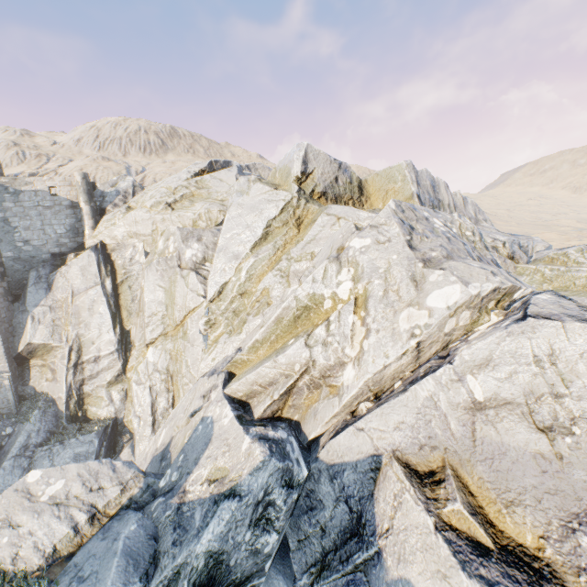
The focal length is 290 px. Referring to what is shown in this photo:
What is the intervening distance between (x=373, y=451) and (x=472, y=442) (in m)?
1.79

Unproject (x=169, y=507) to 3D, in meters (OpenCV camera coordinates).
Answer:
(-2.78, 4.80, 6.57)

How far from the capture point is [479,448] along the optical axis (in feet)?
16.1

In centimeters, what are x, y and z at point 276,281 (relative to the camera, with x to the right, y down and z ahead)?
(-84, -61, 1457)

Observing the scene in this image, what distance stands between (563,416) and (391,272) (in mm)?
4422

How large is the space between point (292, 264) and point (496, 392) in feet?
34.9

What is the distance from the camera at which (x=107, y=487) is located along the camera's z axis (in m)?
7.98

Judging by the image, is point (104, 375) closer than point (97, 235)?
Yes

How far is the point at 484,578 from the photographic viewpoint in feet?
11.6

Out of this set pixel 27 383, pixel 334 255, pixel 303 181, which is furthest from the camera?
pixel 27 383

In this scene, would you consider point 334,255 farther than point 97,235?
No

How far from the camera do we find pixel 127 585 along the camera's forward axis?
17.2 ft

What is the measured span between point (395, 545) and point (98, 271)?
24908mm

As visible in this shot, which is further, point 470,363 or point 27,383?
point 27,383

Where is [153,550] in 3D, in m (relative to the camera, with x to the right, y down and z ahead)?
(-2.81, 5.17, 5.90)

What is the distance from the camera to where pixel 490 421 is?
4949mm

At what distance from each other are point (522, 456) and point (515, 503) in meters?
0.68

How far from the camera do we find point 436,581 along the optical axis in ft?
12.4

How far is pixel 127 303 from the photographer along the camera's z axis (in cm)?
2216

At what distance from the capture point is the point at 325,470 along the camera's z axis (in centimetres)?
622

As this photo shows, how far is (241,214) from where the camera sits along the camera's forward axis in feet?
56.1

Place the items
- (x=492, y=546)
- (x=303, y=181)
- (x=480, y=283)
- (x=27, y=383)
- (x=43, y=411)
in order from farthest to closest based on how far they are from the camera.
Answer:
(x=27, y=383), (x=43, y=411), (x=303, y=181), (x=480, y=283), (x=492, y=546)

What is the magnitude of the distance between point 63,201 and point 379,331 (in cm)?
2818
